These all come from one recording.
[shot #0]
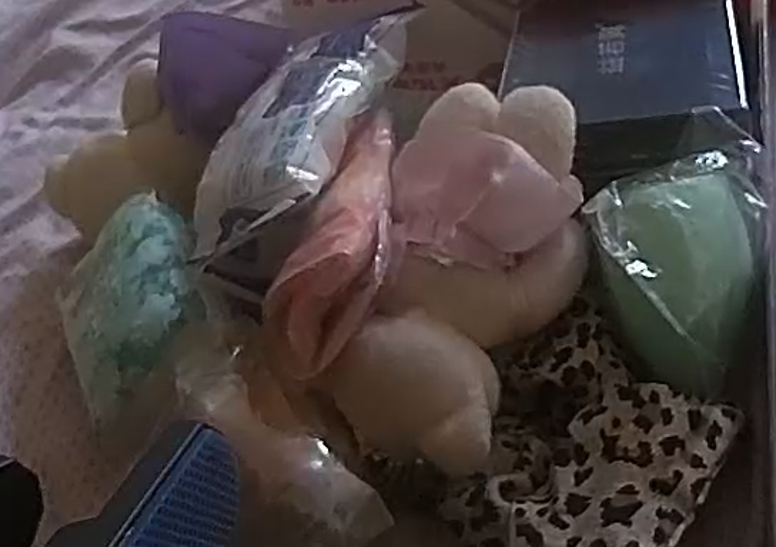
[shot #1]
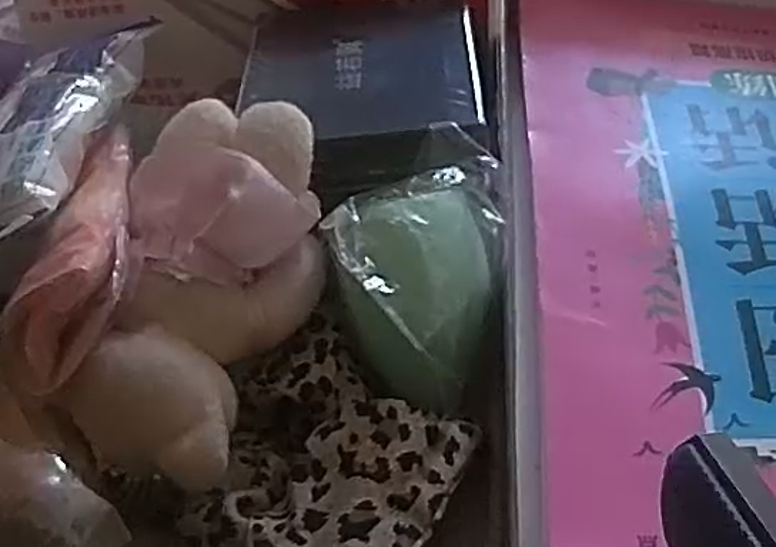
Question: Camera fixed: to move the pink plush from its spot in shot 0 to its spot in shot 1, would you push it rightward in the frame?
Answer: no

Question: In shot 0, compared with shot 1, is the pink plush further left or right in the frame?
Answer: right

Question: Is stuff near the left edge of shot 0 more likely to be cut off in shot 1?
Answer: yes

